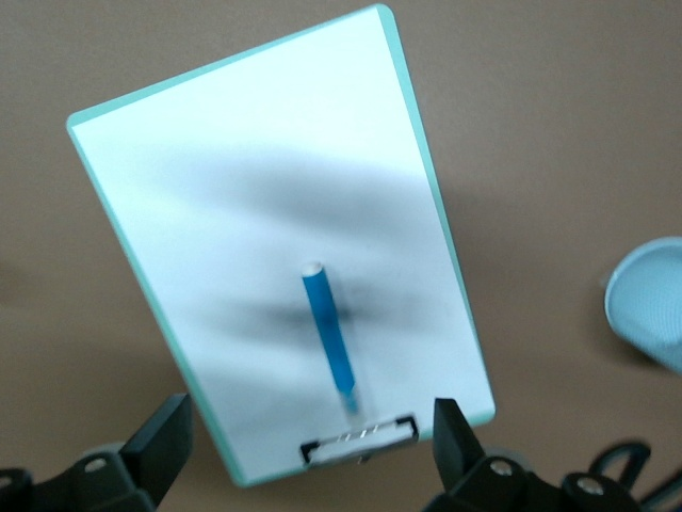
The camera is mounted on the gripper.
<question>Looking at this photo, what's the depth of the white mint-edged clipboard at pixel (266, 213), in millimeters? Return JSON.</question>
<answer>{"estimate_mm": 285}</answer>
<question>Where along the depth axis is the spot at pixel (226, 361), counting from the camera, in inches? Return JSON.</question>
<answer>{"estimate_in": 12.3}</answer>
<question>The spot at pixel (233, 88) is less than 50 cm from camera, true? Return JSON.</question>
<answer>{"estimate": true}</answer>
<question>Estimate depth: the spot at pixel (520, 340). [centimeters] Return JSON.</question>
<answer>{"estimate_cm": 31.2}</answer>
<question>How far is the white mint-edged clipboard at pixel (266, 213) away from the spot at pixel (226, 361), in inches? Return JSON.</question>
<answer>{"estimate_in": 4.7}</answer>
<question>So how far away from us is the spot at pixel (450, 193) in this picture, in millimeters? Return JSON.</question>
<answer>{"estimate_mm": 283}</answer>
